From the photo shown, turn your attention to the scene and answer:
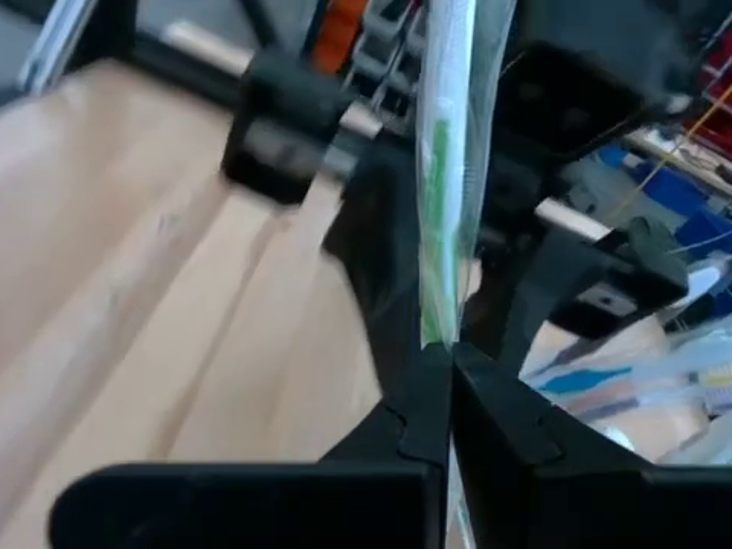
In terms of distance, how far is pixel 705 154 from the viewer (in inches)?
85.85

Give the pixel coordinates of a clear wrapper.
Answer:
(441, 168)

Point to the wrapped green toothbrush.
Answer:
(438, 328)

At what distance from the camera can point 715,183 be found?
6.659 ft

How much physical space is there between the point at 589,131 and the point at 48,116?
0.44 metres

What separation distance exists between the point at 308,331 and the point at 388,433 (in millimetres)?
307

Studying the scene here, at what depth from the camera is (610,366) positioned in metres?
0.29

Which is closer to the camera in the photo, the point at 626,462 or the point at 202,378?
the point at 626,462

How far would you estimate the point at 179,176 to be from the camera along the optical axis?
0.44 m

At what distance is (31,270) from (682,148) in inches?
97.10

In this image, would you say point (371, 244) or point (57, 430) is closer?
point (371, 244)

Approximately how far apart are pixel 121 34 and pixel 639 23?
0.53 metres

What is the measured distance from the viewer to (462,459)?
0.09 metres

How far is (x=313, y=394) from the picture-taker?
0.33 metres

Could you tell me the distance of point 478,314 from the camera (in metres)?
0.18

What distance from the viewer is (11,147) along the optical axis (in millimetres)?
384

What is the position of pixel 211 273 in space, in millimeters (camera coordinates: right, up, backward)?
(-113, 0, -371)

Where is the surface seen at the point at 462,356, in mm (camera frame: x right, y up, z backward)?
(19, -16, -95)

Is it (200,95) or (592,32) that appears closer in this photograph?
(592,32)
